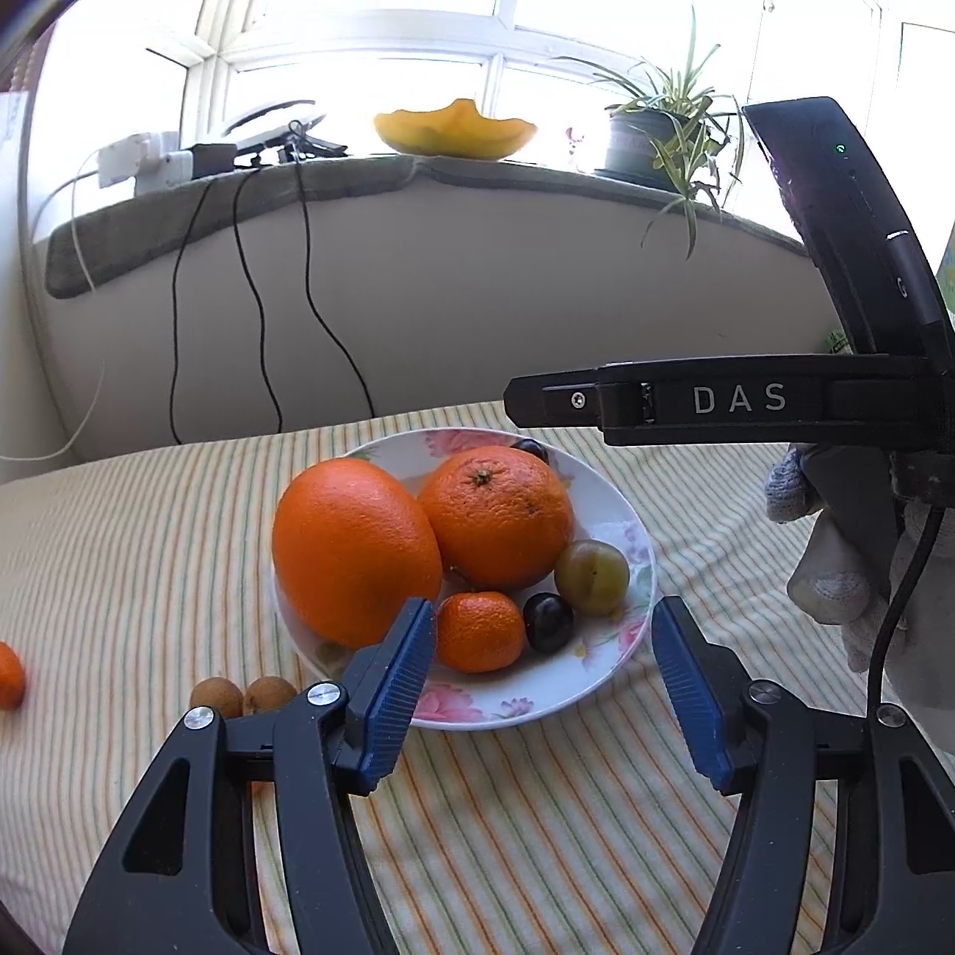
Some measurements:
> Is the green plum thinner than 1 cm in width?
No
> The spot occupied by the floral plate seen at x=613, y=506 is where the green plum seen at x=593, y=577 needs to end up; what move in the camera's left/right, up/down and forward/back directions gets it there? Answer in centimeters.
Right: 1.6 cm, up: 2.7 cm and forward: 5.5 cm
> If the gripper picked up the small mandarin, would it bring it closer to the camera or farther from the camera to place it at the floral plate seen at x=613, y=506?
Farther
